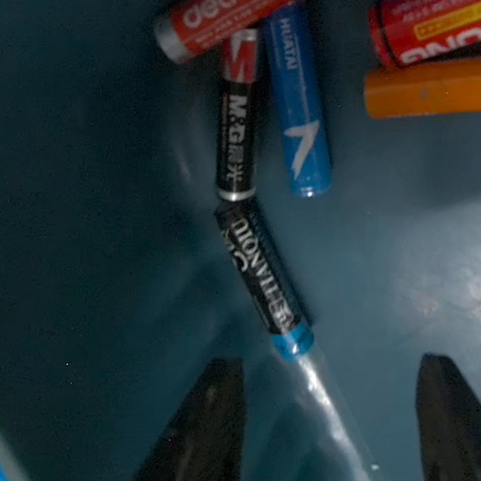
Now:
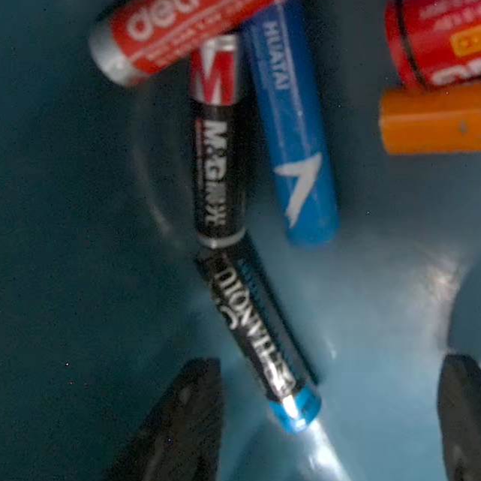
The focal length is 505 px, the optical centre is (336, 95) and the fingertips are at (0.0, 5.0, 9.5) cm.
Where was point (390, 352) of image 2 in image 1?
[369, 289]
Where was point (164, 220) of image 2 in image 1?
[191, 179]
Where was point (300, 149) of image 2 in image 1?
[303, 116]
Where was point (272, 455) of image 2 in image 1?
[271, 386]
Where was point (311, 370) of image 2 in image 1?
[305, 310]
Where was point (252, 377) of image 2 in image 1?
[258, 315]
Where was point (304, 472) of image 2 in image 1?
[298, 400]
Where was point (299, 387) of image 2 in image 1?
[296, 322]
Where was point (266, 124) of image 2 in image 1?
[278, 96]
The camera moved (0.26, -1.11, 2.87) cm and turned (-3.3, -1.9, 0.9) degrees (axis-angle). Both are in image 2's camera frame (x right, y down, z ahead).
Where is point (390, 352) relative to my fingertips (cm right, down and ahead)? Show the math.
Match in image 1: (369, 289)
Lens distortion: small
Corrected for the turn = (369, 289) rotated by (3.3, 1.9, -0.9) degrees = (388, 256)
Shift in y = 256 - 352 = -96 px
Pixels from centre = 256 - 95 = 161 px
Depth = (focal length * move down - pixels from centre * move ahead) / shift = (505 * (-1.11) - 161 * 2.87) / (-96) = (-560.55 - 462.07) / (-96) = -1022.62 / (-96) = 10.7 cm
Right of the camera ≈ 1.1 cm
Down from the camera ≈ 5.0 cm
From the fingertips = (right, down, depth) - fingertips = (1.1, 5.0, 10.7) - (0.0, 5.0, 9.5) = (1.1, 0.0, 1.2) cm
Between the fingers? maybe
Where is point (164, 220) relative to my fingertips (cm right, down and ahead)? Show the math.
Match in image 1: (191, 179)
Lens distortion: small
Corrected for the turn = (191, 179) rotated by (3.3, 1.9, -0.9) degrees = (211, 151)
Shift in y = 151 - 220 = -69 px
Pixels from centre = 151 - 95 = 56 px
Depth = (focal length * move down - pixels from centre * move ahead) / shift = (505 * (-1.11) - 56 * 2.87) / (-69) = (-560.55 - 160.72) / (-69) = -721.27 / (-69) = 10.5 cm
Right of the camera ≈ -3.6 cm
Down from the camera ≈ 2.4 cm
From the fingertips = (right, down, depth) - fingertips = (-3.6, 2.4, 10.5) - (0.0, 5.0, 9.5) = (-3.6, -2.6, 1.0) cm
Between the fingers? no
